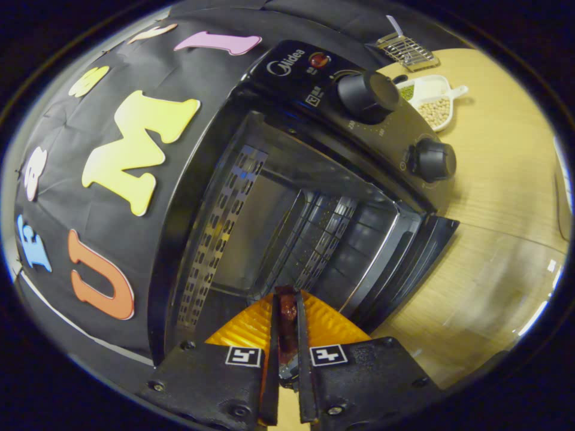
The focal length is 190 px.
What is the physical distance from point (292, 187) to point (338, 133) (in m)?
0.210

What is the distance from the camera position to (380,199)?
0.442 ft

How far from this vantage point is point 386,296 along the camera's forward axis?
0.125 meters

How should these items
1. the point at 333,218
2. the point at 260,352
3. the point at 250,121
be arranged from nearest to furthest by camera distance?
the point at 260,352 < the point at 250,121 < the point at 333,218

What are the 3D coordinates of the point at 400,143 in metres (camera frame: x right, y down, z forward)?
(0.065, -0.048, 0.090)

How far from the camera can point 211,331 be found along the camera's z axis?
0.624 feet

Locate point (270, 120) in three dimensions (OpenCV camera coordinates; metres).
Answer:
(-0.008, -0.052, 0.081)

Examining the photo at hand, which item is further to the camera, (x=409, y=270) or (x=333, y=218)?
(x=333, y=218)

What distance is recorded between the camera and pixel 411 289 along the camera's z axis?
11.3 cm

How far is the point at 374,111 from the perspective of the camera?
71 mm

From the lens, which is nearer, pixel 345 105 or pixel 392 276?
pixel 345 105

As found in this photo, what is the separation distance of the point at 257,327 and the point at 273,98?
128 mm

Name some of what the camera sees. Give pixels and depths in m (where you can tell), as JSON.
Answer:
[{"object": "wooden counter", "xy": [498, 197]}, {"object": "open toaster oven", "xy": [283, 227], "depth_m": 0.307}, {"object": "wire rack", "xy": [407, 51]}]

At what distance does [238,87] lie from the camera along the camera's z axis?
0.219 ft

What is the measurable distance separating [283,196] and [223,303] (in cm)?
22.8

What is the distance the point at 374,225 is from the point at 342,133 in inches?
4.02

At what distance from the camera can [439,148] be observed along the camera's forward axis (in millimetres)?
82

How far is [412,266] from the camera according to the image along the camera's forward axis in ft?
0.392
